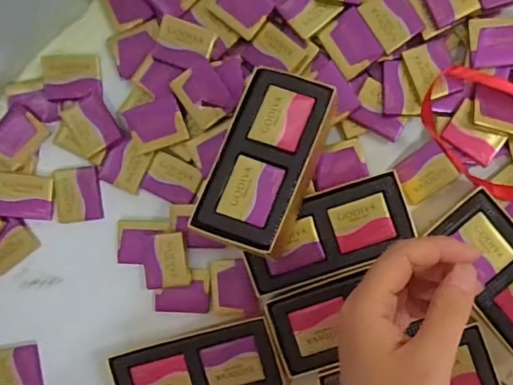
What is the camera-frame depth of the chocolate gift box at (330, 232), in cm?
35.7
